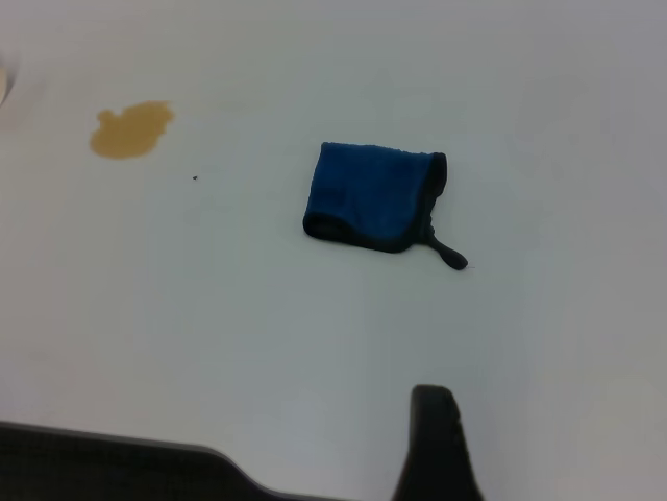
Of the two ends of the x-interval covering the rag and the stain, which, left or right, is set by the rag? right
If the rag were in the middle of the frame, which direction, left or right, would the camera turn to put the stain there instead? left
